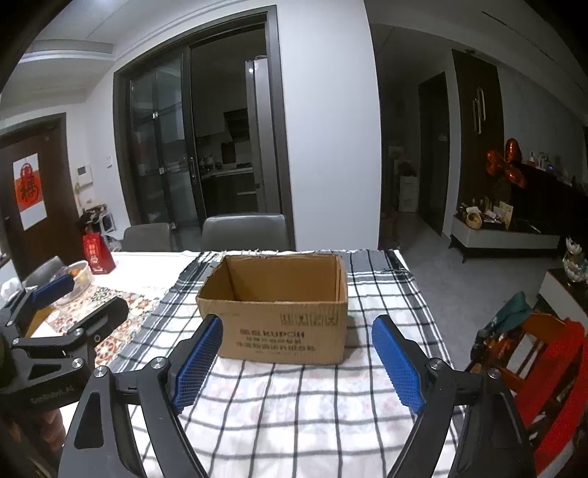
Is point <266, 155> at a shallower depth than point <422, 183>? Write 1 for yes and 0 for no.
1
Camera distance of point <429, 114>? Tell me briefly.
That's 2.30 metres.
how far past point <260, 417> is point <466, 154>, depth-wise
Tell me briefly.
Around 1.43 metres deeper.
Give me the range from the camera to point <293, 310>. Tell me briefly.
The camera is 0.31 metres from point <293, 310>.
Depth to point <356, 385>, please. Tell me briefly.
About 0.32 metres.
